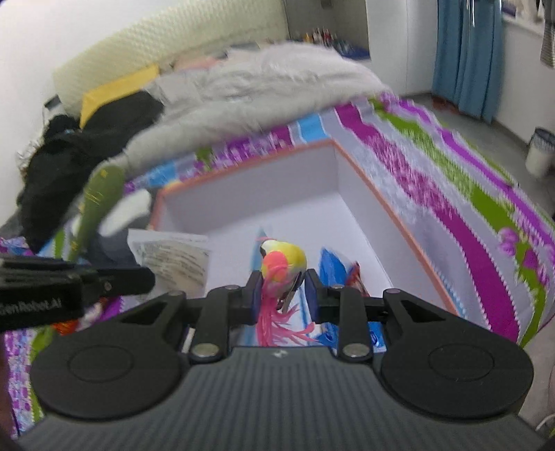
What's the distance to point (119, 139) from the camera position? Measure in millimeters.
approx. 633 mm
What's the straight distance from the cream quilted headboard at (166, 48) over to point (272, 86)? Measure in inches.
approx. 48.7 in
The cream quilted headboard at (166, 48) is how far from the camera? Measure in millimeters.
approx. 1392 mm
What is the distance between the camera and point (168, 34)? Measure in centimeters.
approx. 133.0 cm
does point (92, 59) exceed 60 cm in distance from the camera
yep
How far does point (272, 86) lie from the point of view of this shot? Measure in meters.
approx. 0.777 m
